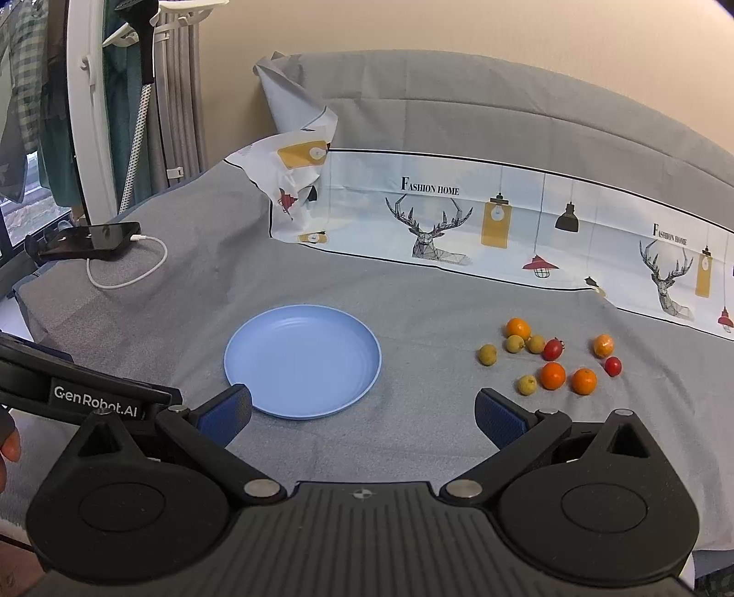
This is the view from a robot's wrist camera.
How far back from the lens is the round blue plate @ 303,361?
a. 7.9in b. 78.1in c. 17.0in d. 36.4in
c
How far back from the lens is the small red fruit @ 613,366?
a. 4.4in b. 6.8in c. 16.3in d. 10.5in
c
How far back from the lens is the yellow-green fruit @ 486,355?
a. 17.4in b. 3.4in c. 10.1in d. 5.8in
a
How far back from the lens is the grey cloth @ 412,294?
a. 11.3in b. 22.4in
b
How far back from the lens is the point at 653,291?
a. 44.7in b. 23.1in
b
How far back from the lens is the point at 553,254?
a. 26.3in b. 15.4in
a
